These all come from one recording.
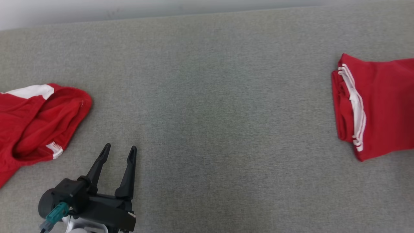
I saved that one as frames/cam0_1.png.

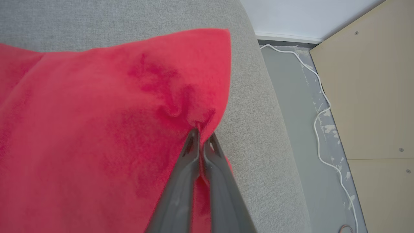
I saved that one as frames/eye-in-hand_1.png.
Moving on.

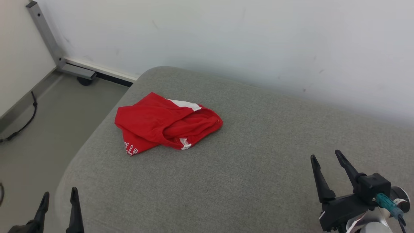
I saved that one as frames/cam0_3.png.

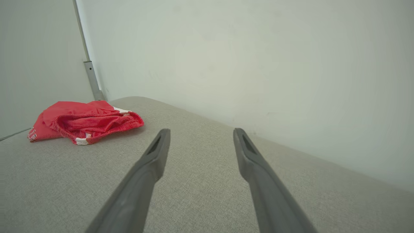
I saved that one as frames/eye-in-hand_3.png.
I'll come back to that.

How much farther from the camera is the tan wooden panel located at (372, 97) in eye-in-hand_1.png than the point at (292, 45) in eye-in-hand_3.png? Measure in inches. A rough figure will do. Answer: 7 inches
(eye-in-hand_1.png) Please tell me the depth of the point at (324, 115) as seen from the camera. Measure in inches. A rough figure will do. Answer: 29 inches
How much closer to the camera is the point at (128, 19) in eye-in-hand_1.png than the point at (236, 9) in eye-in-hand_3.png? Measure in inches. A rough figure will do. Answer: 10 inches
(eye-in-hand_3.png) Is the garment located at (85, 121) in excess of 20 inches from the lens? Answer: No
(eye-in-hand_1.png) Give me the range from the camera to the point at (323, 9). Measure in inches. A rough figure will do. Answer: 20 inches
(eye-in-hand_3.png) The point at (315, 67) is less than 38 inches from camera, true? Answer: Yes
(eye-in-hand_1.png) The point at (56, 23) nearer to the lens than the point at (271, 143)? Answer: Yes
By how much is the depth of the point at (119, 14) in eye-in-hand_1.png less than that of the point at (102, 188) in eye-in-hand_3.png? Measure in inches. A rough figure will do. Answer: 2 inches
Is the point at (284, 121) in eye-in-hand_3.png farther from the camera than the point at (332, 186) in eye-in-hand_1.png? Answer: No
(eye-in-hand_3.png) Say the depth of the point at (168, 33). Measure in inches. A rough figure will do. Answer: 24 inches
